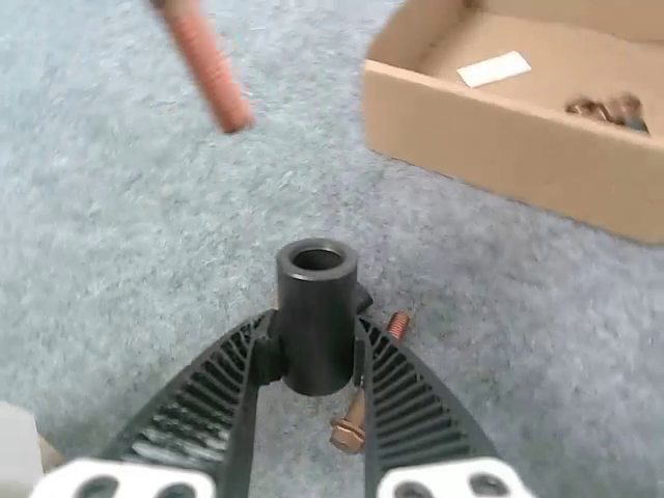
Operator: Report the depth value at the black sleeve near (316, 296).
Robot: It's about 113 mm away.
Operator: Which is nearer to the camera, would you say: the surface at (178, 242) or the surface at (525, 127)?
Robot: The surface at (525, 127) is nearer.
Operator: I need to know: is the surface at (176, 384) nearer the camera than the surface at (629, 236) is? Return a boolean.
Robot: true
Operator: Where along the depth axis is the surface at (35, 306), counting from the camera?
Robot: Roughly 281 mm from the viewpoint.
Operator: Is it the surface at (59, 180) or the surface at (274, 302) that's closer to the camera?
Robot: The surface at (274, 302) is closest.
